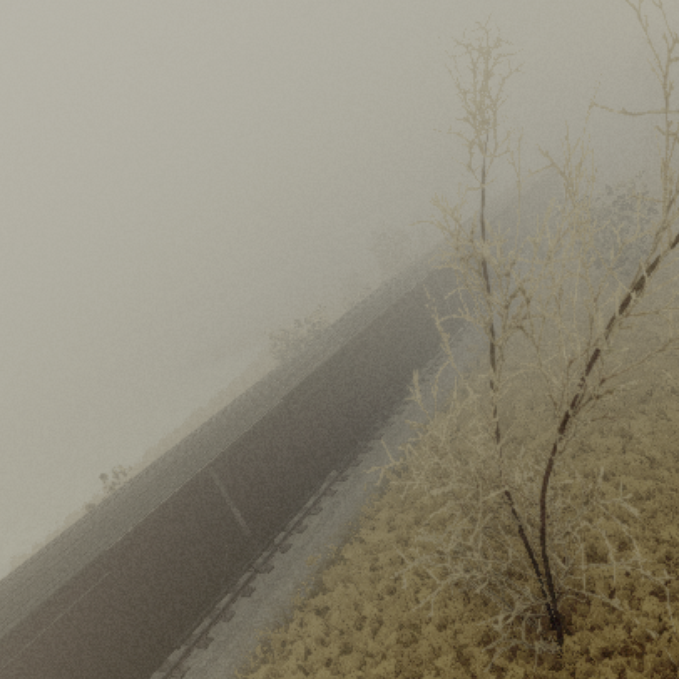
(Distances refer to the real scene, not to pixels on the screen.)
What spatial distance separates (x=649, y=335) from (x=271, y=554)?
18.1m

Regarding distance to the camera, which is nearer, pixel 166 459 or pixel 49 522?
pixel 166 459

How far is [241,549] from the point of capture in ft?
54.2

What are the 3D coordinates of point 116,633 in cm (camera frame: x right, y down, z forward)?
(-579, 765, 1319)

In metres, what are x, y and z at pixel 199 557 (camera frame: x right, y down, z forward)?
(-4.17, 6.56, 15.38)

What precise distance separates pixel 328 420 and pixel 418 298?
9.68 meters

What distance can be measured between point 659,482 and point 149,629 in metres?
14.8

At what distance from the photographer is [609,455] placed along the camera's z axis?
16809mm

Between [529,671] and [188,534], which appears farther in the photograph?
[188,534]

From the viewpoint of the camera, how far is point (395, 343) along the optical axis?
2527 cm

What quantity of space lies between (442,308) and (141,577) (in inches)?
804

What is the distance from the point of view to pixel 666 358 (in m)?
20.8

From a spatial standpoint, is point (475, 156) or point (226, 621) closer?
point (226, 621)

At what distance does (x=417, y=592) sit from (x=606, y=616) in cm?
523

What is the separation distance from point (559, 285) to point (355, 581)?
12.6 metres

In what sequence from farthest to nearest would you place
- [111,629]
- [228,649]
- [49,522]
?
[49,522]
[228,649]
[111,629]

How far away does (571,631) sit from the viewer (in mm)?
11613

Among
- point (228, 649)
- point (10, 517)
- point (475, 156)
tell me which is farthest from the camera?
point (475, 156)

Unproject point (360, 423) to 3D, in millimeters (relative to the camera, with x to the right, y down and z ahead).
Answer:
(864, 3660, 22213)

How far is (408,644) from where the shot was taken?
13.3m
